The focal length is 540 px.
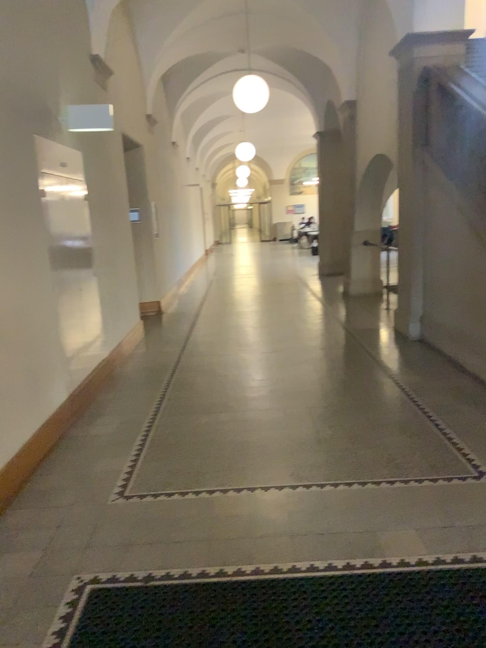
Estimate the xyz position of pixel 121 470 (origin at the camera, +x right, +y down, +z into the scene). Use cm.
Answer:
(-75, 96, 336)

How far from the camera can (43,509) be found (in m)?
2.96

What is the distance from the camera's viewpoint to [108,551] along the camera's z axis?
2551mm

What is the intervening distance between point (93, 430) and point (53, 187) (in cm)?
188

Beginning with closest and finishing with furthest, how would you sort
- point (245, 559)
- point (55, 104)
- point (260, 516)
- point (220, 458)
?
point (245, 559) < point (260, 516) < point (220, 458) < point (55, 104)

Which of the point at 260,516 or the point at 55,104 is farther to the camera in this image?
the point at 55,104

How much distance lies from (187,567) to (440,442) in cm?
190

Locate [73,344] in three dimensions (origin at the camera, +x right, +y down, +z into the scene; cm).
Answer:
(-139, 23, 442)

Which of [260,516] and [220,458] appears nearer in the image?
[260,516]

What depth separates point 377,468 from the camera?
3.21 m

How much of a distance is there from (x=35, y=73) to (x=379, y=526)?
377 centimetres

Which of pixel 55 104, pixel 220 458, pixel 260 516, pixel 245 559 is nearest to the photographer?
pixel 245 559

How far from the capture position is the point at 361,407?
13.7 ft

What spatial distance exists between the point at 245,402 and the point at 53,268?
6.06 feet

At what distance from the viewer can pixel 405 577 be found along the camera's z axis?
2.27 metres

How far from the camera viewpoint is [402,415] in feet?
13.1

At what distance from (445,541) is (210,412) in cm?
216

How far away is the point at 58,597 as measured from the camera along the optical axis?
7.43 feet

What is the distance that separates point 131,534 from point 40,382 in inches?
56.5

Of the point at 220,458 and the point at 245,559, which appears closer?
the point at 245,559

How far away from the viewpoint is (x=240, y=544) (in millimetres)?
2553

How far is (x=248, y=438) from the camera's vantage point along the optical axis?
3.76 metres

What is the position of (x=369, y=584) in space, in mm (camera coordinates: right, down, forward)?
(533, 1118, 2240)
